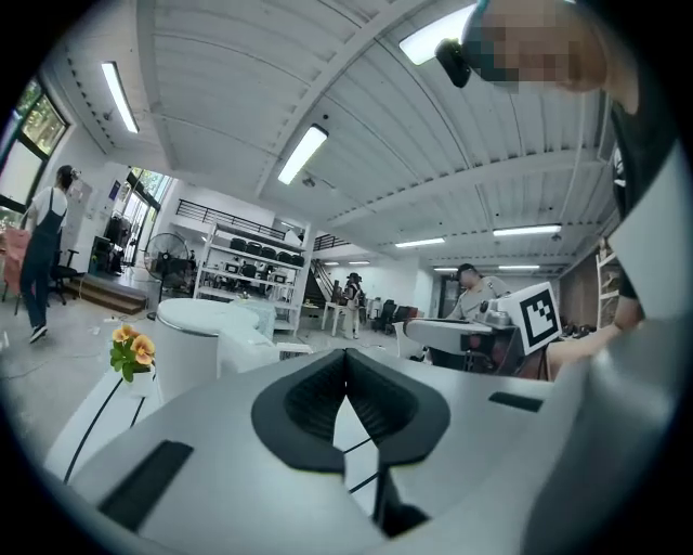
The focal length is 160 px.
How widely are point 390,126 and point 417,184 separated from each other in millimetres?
1073

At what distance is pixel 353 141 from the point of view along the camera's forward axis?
5.441 feet

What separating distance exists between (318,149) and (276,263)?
2121mm

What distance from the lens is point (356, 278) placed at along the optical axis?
3872 millimetres

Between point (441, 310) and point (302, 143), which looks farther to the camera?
point (441, 310)

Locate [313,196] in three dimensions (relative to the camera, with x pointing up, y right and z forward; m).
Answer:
(1.547, -0.625, 3.087)

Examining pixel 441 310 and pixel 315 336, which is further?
pixel 441 310

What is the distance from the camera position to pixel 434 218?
296.4 centimetres

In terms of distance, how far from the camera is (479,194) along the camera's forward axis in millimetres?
1904

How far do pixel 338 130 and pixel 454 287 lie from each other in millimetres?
5351

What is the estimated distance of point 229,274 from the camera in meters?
2.447

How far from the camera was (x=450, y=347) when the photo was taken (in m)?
0.162

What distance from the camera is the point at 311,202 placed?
10.878 ft

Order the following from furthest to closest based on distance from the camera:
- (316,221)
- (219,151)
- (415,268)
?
1. (415,268)
2. (316,221)
3. (219,151)

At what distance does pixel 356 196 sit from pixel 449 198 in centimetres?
163.4

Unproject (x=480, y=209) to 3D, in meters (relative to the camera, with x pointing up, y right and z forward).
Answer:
(1.113, 2.374, 2.262)

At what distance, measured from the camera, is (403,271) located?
16.455 ft
